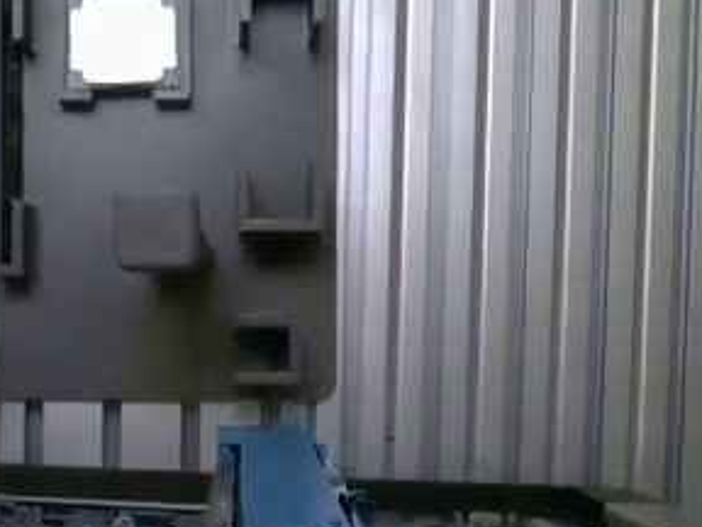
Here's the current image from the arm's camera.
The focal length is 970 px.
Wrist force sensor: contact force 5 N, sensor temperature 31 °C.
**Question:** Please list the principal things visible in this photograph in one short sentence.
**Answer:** The photograph shows a dark grey panel with raised holders, a bright white square piece, a grey block, a ribbed metallic surface and a blue part at the bottom edge.

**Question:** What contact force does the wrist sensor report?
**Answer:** The wrist sensor reports a contact force of 5 N.

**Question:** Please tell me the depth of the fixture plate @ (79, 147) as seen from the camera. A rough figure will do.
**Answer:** Somewhere near 18 in.

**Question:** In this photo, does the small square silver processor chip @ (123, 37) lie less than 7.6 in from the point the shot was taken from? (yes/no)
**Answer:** no

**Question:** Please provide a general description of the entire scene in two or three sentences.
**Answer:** The view shows a dark grey panel with several raised holders and a grey block, lying over a ribbed, silver-coloured surface. A bright white square piece sits in one of the holders near the top. A blue part, apparently belonging to the gripper, extends into view from the bottom edge.

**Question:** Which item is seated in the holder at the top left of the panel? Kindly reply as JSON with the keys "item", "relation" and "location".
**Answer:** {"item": "bright white square piece", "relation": "in", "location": "holder at the top left of the panel"}

